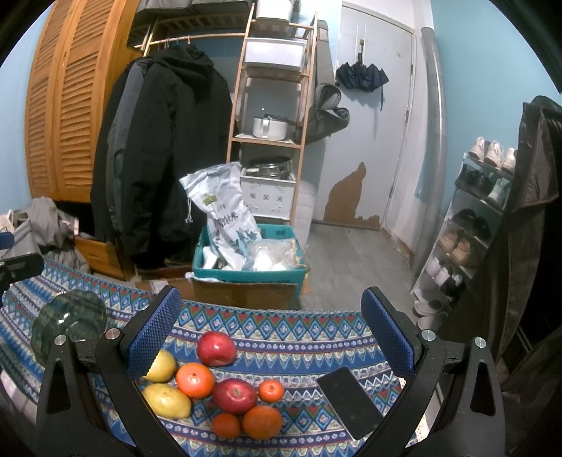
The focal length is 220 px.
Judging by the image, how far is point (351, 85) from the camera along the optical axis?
4.067 ft

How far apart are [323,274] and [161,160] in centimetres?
102.5

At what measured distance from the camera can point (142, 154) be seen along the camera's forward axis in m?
0.56

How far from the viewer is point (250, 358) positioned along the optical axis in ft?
1.22

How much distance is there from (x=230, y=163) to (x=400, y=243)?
156.3 cm

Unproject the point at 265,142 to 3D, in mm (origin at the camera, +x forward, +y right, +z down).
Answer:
(799, -26, -331)

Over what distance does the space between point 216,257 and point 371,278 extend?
0.97m

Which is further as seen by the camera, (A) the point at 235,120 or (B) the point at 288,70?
(A) the point at 235,120

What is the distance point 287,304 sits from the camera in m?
0.72

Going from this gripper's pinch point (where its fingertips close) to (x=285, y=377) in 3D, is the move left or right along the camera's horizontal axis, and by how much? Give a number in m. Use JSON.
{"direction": "right", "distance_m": 0.024}

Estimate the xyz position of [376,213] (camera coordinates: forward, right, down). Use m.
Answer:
(1.791, 0.941, -0.125)

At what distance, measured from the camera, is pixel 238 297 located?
663 mm

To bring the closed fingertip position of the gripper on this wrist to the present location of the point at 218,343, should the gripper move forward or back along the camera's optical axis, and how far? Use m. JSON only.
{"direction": "forward", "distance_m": 0.194}

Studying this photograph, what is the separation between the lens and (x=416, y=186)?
143.4 cm

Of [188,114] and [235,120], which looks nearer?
[188,114]

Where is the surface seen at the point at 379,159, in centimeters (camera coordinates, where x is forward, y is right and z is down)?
(156.4, 88.8, -56.1)

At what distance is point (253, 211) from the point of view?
879mm

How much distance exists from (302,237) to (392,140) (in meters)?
1.12

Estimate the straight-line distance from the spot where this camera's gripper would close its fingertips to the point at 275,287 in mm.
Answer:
556

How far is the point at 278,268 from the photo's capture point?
0.67 metres

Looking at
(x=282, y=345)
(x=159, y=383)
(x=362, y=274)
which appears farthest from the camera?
(x=362, y=274)

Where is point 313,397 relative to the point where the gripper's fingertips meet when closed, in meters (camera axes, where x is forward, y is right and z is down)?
(0.173, 0.075, 0.274)

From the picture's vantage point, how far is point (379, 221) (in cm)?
182.5

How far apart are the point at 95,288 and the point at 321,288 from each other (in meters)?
1.02

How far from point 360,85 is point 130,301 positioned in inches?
67.78

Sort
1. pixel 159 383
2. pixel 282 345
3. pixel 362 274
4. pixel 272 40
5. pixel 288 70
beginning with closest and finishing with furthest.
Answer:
pixel 159 383
pixel 282 345
pixel 272 40
pixel 288 70
pixel 362 274

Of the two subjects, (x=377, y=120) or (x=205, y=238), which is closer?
(x=205, y=238)
